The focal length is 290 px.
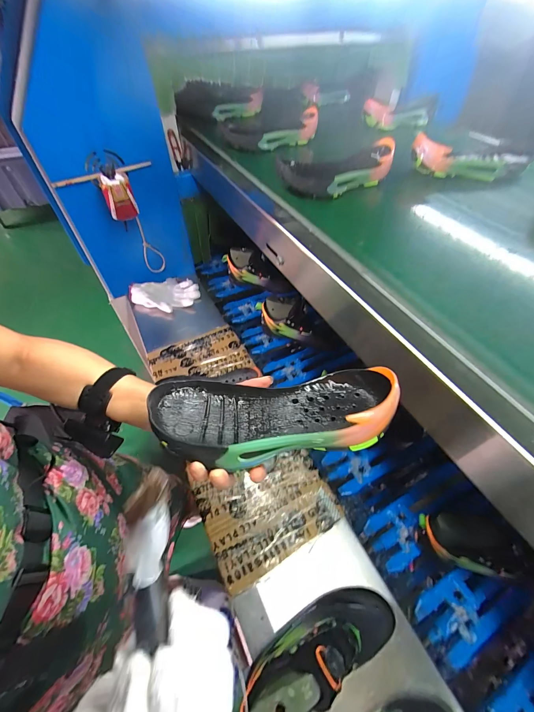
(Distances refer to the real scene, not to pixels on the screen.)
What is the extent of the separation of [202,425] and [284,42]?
92.6cm

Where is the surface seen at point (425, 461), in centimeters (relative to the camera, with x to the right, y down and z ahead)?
(36.4, 24.1, 66.8)

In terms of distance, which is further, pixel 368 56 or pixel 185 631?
pixel 368 56

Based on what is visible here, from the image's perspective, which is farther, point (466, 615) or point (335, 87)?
point (335, 87)

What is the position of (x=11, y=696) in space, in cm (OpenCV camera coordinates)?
(-22.0, 29.4, 25.1)

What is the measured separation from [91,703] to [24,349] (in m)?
0.32

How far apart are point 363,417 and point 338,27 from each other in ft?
3.06

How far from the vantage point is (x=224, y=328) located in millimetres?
831

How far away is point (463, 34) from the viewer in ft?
2.51

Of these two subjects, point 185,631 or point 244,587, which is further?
point 244,587

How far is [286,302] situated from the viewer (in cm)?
76.7

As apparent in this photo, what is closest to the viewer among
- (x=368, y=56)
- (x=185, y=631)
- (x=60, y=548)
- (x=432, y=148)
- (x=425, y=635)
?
(x=185, y=631)

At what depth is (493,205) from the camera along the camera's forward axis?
0.52 metres

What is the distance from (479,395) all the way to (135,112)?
971mm

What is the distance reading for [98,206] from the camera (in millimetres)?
747

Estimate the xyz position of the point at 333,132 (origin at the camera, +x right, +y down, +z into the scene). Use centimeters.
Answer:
(22.8, -77.1, 100.3)

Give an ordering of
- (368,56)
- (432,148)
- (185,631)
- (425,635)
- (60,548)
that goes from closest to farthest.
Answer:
(185,631), (60,548), (425,635), (432,148), (368,56)

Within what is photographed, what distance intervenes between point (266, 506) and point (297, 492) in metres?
0.07

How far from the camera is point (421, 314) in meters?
0.34

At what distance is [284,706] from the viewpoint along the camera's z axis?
32.2 cm

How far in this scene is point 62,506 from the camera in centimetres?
32.2

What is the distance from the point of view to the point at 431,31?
730mm

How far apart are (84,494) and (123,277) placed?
736mm
